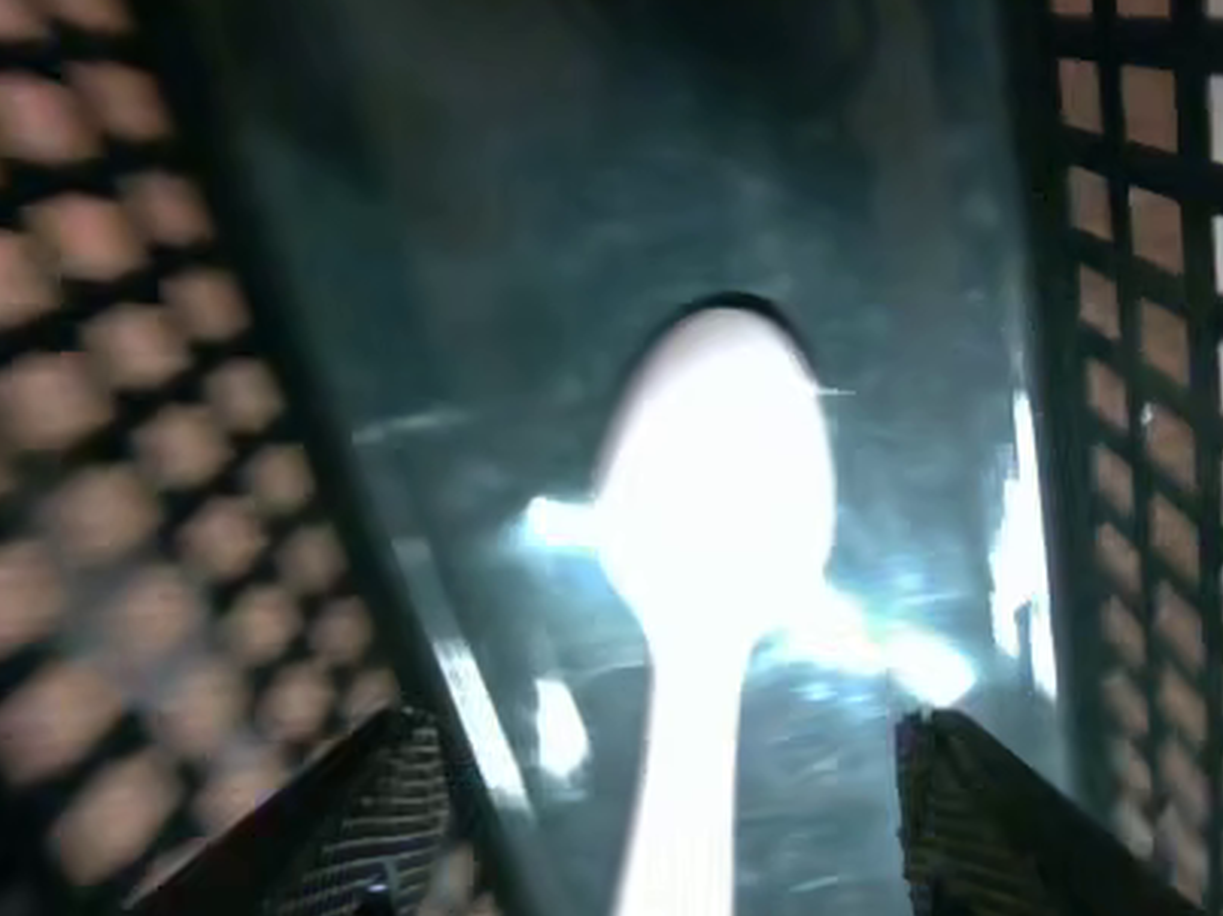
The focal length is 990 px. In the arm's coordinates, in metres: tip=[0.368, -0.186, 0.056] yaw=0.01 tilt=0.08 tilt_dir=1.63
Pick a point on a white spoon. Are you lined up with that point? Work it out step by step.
White spoon: at (714, 477)
Spot straight below the gripper: (646, 492)
Gap right in the picture ~ 0.011 m
Gap up in the picture ~ 0.003 m
Picture right, in the arm's axes = (cos(yaw), sin(yaw)) = (cos(0.01), sin(0.01)) = (1.000, 0.010)
Picture up, in the arm's axes = (-sin(yaw), cos(yaw)) = (-0.010, 1.000)
Move = gap right * picture right + gap up * picture up = 0.011 * (1.000, 0.010) + 0.003 * (-0.010, 1.000) = (0.011, 0.003) m
New position = tip + move = (0.368, -0.186) + (0.011, 0.003) = (0.379, -0.183) m
Length of the move = sqrt(0.011**2 + 0.003**2) = 0.011 m
Lined up (within 0.02 m)? 0.011 < 0.02, so yes
